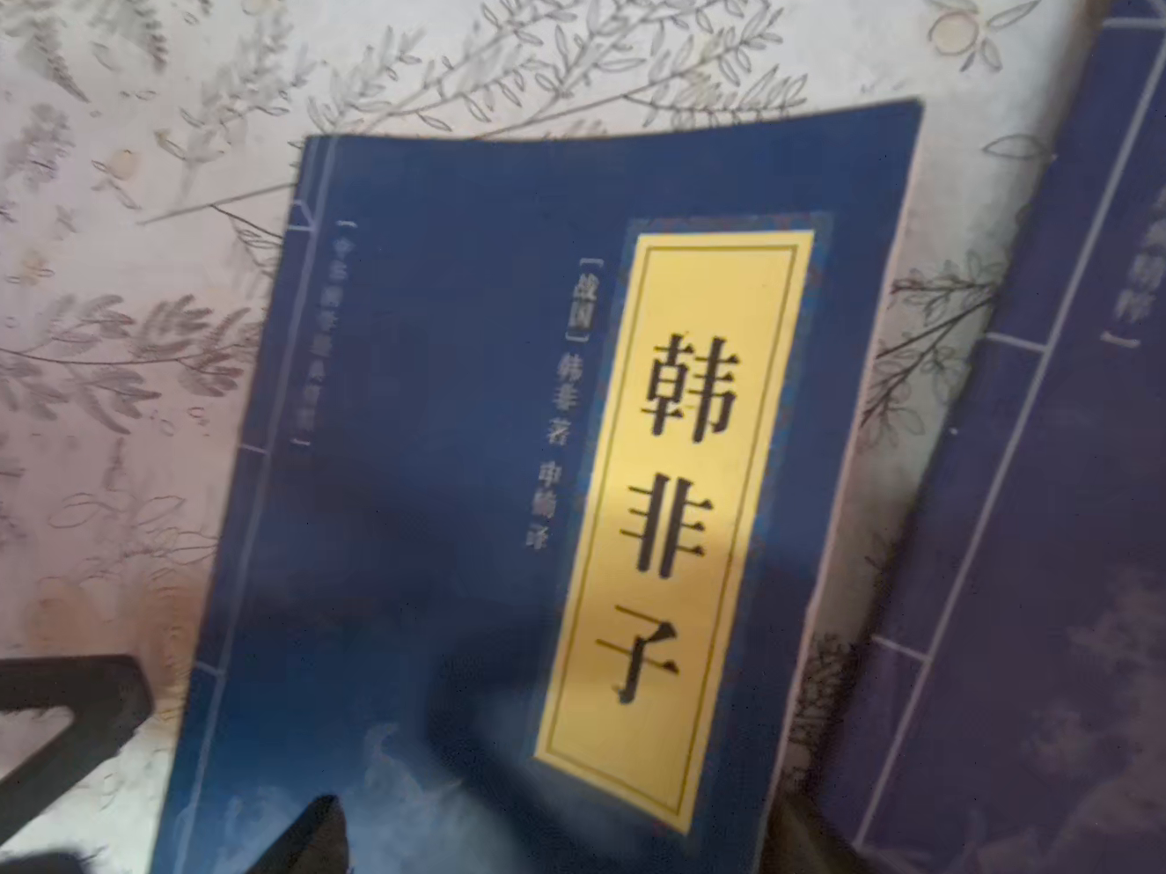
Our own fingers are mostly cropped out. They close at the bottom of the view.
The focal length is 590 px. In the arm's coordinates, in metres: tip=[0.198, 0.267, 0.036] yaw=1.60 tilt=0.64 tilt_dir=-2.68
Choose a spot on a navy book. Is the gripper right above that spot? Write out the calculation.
Navy book: pixel (455, 489)
Where the gripper would land: (576, 797)
Error right in the image ≈ -0.026 m
Error up in the image ≈ 0.055 m
Image right, in the arm's axes = (cos(yaw), sin(yaw)) = (cos(1.60), sin(1.60)) = (-0.029, 1.000)
Image up, in the arm's axes = (-sin(yaw), cos(yaw)) = (-1.000, -0.029)
Move = error right · image right + error up · image up = -0.026 · (-0.029, 1.000) + 0.055 · (-1.000, -0.029) = (-0.054, -0.028) m
Target = tip + move = (0.198, 0.267) + (-0.054, -0.028) = (0.144, 0.239) m
Distance to move = √((-0.054)² + (-0.028)²) = 0.061 m
Lined up (within 0.02 m)? 0.061 ≥ 0.02, so no
